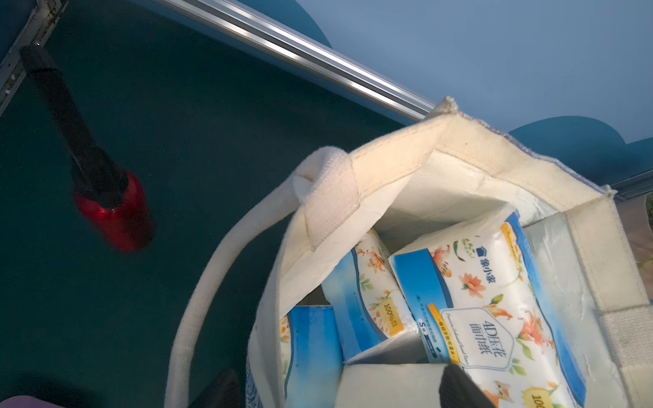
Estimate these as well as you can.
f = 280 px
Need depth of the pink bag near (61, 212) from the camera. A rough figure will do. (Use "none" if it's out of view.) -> none
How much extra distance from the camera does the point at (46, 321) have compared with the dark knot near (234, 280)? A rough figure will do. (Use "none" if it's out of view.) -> none
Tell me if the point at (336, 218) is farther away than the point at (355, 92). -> No
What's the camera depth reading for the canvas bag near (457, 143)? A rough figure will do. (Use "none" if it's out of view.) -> Approx. 17 cm
